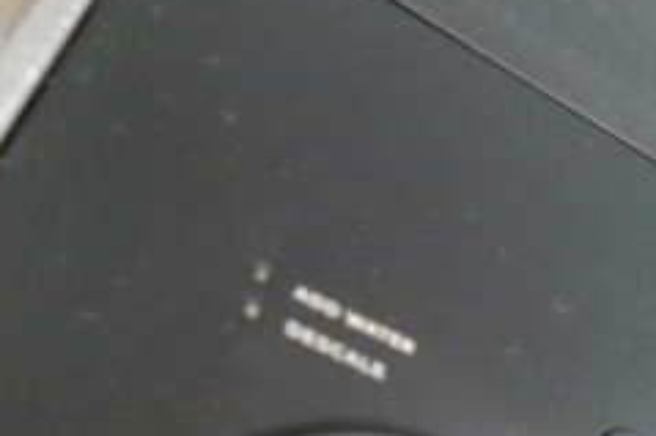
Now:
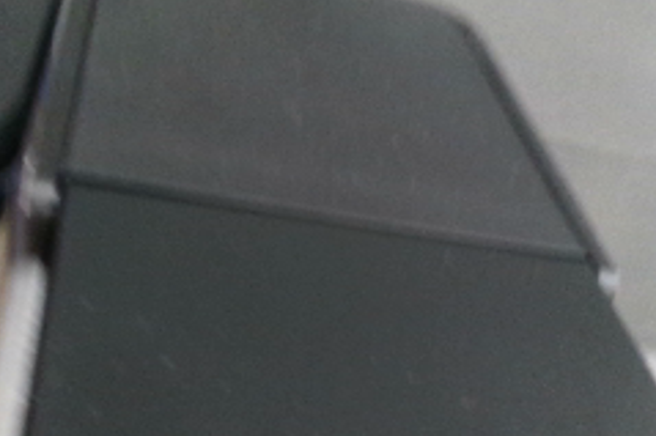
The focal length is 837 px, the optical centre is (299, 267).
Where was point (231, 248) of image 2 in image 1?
[344, 24]
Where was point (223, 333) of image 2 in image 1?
[303, 110]
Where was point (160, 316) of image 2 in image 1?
[235, 60]
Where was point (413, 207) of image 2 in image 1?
[564, 74]
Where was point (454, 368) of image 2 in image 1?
[556, 264]
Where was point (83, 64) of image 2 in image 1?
out of view
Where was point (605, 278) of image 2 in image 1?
out of view
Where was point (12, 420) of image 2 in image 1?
[12, 95]
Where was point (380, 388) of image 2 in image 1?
[464, 248]
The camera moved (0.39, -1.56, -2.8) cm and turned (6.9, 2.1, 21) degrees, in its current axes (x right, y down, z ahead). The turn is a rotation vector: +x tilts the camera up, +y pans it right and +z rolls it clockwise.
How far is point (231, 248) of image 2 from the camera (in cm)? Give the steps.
Match in image 1: (344, 24)
Lens distortion: small
Without the rotation = (344, 24) rotated by (-6.9, -2.1, -21) degrees = (243, 133)
Disparity in y = 133 - 248 = -115 px
Pixels from centre = 133 - 267 = -134 px
Depth = (focal length · move down - pixels from centre · move ahead) / disparity = (837 · (-1.56) - (-134) · (-2.8)) / (-115) = (-1305.72 - 375.2) / (-115) = -1680.92 / (-115) = 14.6 cm
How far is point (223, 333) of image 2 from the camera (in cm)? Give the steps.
Match in image 1: (303, 110)
Lens distortion: small
Without the rotation = (303, 110) rotated by (-6.9, -2.1, -21) degrees = (235, 225)
Disparity in y = 225 - 333 = -108 px
Pixels from centre = 225 - 267 = -42 px
Depth = (focal length · move down - pixels from centre · move ahead) / disparity = (837 · (-1.56) - (-42) · (-2.8)) / (-108) = (-1305.72 - 117.6) / (-108) = -1423.32 / (-108) = 13.2 cm
